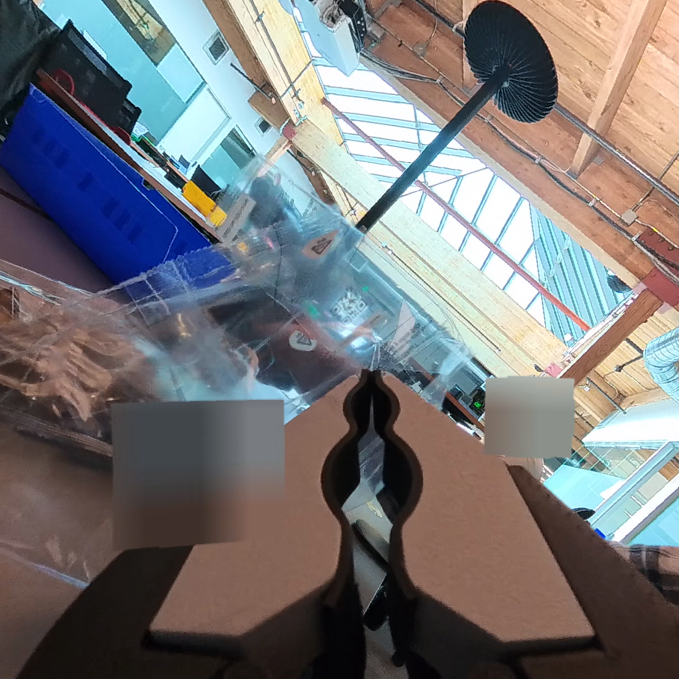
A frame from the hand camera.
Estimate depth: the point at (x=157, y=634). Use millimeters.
Approximately 60 mm.
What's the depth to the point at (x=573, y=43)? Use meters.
That's 3.700 m.
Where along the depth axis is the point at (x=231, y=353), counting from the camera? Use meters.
Depth: 0.204 m.
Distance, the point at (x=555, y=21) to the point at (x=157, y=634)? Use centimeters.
Looks like 456.7 cm.
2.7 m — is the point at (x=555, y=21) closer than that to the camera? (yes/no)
No.
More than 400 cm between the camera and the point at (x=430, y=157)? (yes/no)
No.
